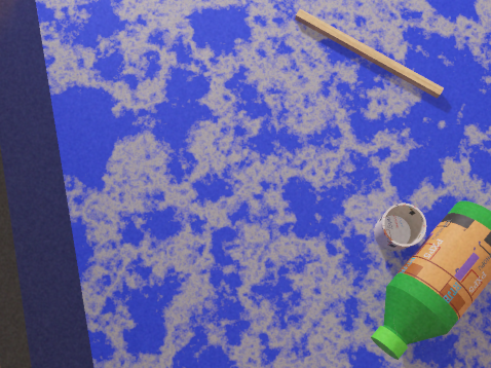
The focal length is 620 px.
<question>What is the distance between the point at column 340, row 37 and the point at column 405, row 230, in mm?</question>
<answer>208</answer>
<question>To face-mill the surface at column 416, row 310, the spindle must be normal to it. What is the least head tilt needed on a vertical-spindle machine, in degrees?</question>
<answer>35</answer>
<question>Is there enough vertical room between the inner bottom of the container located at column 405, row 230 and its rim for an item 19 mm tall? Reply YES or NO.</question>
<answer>YES</answer>
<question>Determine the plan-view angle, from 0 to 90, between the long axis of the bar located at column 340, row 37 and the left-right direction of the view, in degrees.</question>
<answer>31</answer>
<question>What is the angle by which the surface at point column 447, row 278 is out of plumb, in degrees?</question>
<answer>85</answer>
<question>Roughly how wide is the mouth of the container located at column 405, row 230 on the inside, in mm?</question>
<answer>36</answer>
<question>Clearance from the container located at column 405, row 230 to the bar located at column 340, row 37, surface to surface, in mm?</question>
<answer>130</answer>
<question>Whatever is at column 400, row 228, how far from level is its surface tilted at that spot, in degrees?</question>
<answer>0</answer>
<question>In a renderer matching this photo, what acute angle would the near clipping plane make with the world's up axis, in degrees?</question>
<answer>75</answer>
